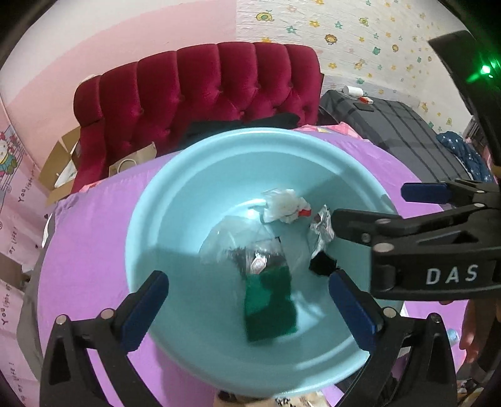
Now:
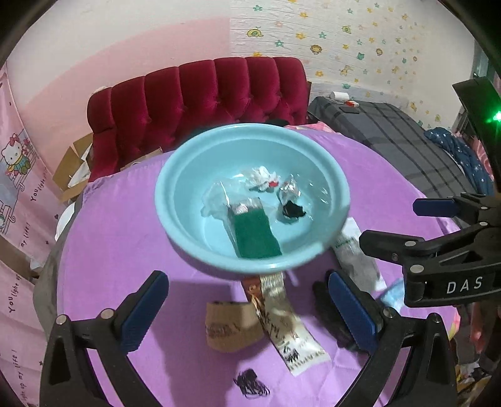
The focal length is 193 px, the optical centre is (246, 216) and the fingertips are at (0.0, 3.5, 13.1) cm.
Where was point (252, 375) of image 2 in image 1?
out of view
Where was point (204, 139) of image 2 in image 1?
[203, 151]
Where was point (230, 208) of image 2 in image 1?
[241, 259]
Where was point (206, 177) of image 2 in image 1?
[206, 203]
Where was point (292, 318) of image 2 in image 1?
[315, 396]
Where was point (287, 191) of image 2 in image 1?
[319, 232]
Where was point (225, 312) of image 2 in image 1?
out of view
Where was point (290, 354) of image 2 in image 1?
out of view
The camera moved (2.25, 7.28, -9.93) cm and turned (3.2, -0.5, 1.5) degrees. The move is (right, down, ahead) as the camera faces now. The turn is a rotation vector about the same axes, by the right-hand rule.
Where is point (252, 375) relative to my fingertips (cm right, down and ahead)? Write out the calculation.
Same point in image 1: out of view, so can't triangulate
Depth by eye ≈ 18.3 cm
Right of the camera ≈ 0.8 cm
Down from the camera ≈ 20.1 cm
From the fingertips = (right, down, depth) − fingertips = (0.8, 20.1, 18.3) − (0.0, 3.5, 13.1) = (0.8, 16.6, 5.2) cm
Would closing now pinch that exact spot? no
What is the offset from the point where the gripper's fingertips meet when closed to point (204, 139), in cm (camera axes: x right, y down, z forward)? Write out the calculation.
Same point in image 1: (203, 151)
Lens distortion: too large to triangulate
Depth by eye ≈ 31.1 cm
Right of the camera ≈ -7.2 cm
Down from the camera ≈ -13.4 cm
From the fingertips = (right, down, depth) − fingertips = (-7.2, -13.4, 31.1) − (0.0, 3.5, 13.1) = (-7.2, -16.9, 18.0) cm
Would closing now pinch that exact spot? no
